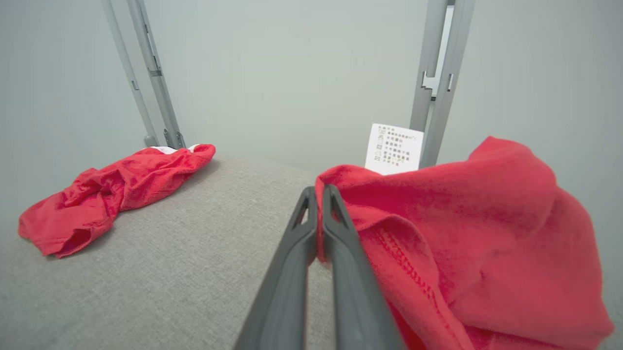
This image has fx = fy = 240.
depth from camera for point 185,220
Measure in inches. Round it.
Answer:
12 inches
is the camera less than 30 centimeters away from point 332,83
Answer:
no
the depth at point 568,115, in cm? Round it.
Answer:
42 centimeters
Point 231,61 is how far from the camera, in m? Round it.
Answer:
0.77 meters
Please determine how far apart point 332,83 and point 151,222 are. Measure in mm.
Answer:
522 millimeters
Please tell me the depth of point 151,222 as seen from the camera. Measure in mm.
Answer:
296 millimeters
